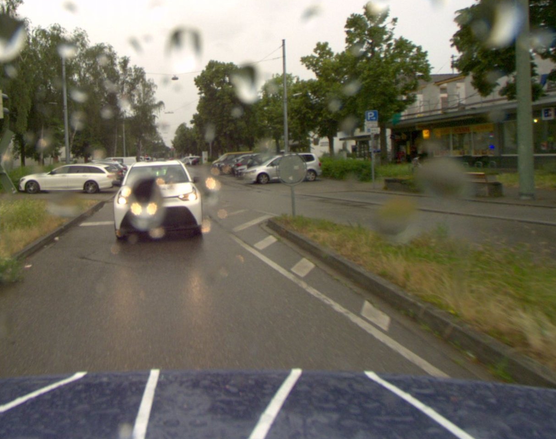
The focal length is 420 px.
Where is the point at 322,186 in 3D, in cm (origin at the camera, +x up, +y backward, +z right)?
(161, -2137, 181)

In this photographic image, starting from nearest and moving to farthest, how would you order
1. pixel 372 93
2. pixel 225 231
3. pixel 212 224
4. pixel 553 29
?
pixel 225 231, pixel 212 224, pixel 553 29, pixel 372 93

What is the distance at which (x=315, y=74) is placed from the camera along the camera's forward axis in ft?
126

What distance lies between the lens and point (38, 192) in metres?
18.3

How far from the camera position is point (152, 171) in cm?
876

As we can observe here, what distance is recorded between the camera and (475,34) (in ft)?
62.5

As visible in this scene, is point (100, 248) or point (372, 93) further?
point (372, 93)

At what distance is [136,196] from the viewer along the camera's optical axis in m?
7.67

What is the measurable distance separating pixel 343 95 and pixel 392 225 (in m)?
20.4

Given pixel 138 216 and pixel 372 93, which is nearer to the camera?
pixel 138 216

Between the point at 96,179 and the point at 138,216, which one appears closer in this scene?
the point at 138,216

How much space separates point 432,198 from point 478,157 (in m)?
18.5

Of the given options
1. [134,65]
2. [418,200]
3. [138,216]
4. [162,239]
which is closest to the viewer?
[138,216]

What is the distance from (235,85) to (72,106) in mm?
23486

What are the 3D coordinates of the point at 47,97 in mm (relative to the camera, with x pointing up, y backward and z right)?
(10567, -32243, -20222)

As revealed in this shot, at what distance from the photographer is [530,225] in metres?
11.1

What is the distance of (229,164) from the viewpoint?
33.9 m

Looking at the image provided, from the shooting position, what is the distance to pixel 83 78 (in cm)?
4284

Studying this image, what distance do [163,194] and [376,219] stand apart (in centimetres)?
602

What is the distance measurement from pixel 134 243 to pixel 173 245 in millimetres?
793

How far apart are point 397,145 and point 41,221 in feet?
121

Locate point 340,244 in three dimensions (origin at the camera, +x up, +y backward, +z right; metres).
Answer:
(-0.36, -7.16, 0.84)

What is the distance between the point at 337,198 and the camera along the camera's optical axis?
55.3 ft
